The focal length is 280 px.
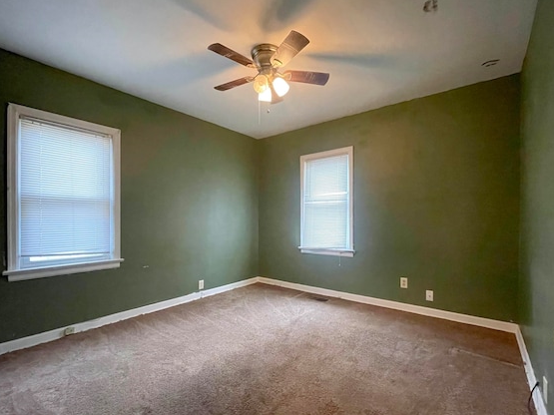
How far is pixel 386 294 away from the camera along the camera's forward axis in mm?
3539

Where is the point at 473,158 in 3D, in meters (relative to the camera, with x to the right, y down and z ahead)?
(2.13, -0.53, 3.00)

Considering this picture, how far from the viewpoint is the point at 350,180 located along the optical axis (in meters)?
3.91

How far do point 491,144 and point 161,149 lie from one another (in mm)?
3778

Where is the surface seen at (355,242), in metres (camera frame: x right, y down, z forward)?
(1.09, 0.49, 3.82)

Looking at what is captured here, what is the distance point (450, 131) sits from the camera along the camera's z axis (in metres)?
3.15

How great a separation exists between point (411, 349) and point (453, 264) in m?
1.21

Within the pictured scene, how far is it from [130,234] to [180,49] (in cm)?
208

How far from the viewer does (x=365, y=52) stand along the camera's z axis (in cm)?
246

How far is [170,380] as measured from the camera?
200 cm

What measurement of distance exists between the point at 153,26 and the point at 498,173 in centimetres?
343

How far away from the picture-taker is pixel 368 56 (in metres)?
2.53

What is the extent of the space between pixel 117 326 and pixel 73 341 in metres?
0.41

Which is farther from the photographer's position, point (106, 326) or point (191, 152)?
point (191, 152)

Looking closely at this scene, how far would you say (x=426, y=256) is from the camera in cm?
326

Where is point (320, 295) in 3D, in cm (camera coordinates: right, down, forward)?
(65, 131, 408)

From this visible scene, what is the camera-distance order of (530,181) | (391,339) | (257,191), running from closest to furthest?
(530,181), (391,339), (257,191)

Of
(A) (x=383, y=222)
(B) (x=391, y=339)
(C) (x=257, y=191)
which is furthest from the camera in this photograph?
(C) (x=257, y=191)

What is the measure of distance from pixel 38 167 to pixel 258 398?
2.79m

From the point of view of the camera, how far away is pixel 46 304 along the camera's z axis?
2679mm

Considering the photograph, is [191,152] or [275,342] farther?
[191,152]

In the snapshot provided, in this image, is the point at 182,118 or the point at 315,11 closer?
the point at 315,11

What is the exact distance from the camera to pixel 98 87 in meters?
3.12
